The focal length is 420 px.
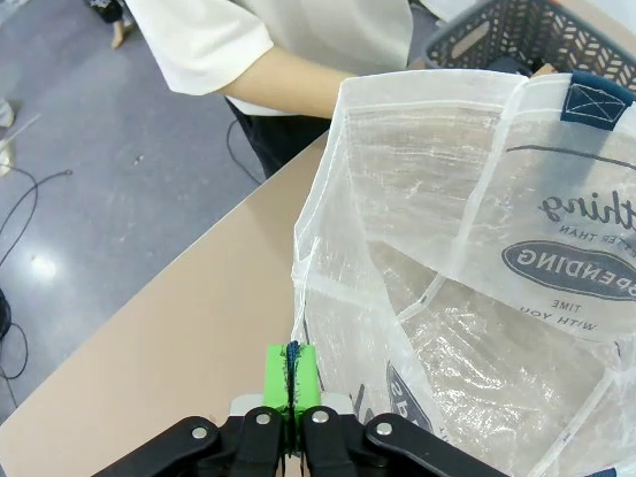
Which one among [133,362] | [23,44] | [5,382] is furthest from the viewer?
[23,44]

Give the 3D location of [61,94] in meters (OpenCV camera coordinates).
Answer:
(-1.375, -0.796, 1.869)

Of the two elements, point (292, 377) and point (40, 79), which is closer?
point (292, 377)

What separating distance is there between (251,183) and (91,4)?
4.846ft

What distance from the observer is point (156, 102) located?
1.729m

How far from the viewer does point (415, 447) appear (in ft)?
0.295

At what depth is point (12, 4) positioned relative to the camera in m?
2.449

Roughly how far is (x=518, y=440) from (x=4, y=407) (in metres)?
1.844

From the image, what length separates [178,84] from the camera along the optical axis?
41.9 centimetres

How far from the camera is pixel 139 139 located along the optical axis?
1.662m

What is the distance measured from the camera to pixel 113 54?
192.2 cm

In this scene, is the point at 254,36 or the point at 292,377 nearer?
the point at 292,377

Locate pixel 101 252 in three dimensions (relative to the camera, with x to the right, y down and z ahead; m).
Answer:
(-0.845, 0.050, 1.482)

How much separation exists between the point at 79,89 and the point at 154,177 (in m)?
0.860

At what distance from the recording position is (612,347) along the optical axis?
0.335 m

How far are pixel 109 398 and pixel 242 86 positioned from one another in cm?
37.6

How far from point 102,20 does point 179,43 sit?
93.46 inches

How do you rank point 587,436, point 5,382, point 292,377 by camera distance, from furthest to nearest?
point 5,382 → point 587,436 → point 292,377

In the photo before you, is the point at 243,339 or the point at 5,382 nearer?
the point at 243,339

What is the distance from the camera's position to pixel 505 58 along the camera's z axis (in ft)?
1.738

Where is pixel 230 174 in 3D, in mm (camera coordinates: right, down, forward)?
(-328, -245, 1539)

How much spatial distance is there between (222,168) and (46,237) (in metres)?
0.850

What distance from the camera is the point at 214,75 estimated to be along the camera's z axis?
402 mm
